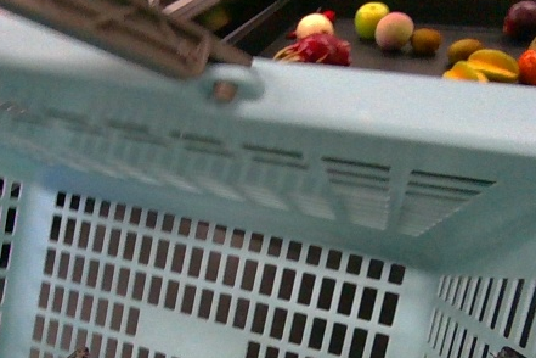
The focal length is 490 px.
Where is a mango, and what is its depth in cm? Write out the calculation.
Pixel: (496, 65)
Edges: (472, 54), (516, 76)
Size in pixels = √((516 − 472)² + (76 − 54)²) = 49 px
Actual size ≈ 10.1 cm
Distance = focal length × actual size ÷ size in pixels = 490 × 10.1 ÷ 49 = 101.0 cm
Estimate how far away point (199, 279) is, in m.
0.361
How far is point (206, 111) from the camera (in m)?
0.144
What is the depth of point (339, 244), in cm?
32.8
